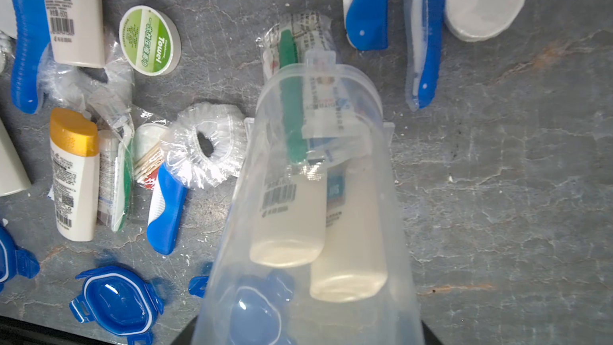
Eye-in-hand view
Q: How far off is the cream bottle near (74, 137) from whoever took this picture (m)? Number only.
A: 0.202
